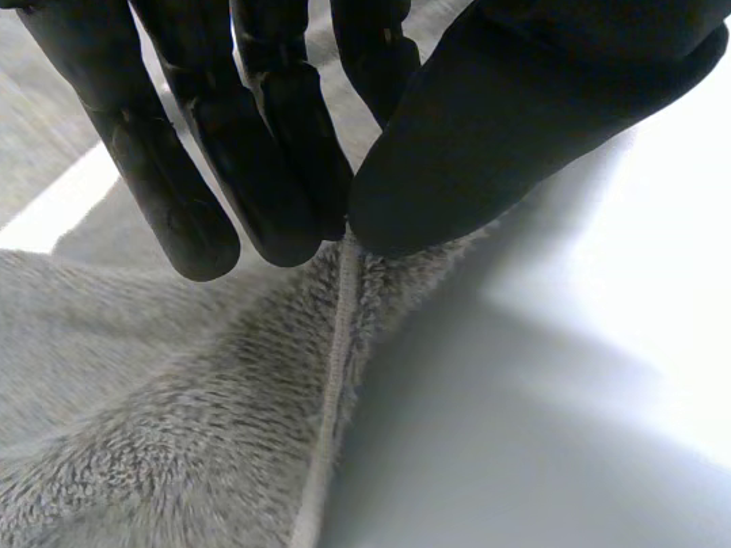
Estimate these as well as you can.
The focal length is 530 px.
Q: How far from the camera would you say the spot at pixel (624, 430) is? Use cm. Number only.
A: 20.7
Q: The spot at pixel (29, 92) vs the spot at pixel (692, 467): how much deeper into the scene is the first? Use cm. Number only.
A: 44.1
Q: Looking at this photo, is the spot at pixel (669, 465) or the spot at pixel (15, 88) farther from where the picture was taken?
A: spot at pixel (15, 88)
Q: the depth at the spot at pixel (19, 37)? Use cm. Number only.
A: 62.1
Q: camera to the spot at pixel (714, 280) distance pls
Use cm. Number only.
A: 22.4
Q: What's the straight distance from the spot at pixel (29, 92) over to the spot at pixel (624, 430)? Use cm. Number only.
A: 72.8
